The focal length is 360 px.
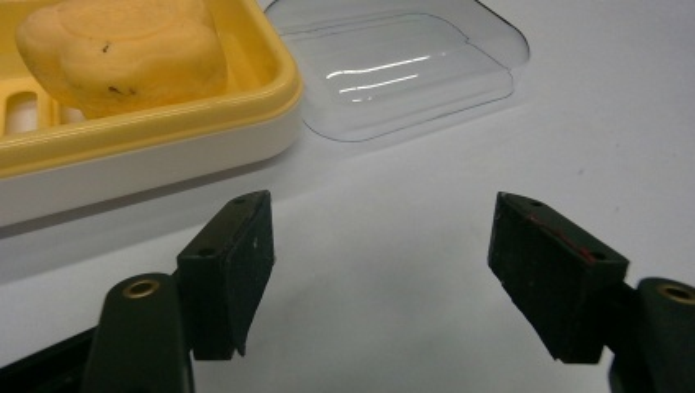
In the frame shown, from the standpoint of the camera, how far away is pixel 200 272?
0.068 m

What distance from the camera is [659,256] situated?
0.693 feet

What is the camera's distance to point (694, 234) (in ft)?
0.728

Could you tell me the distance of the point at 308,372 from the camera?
153mm
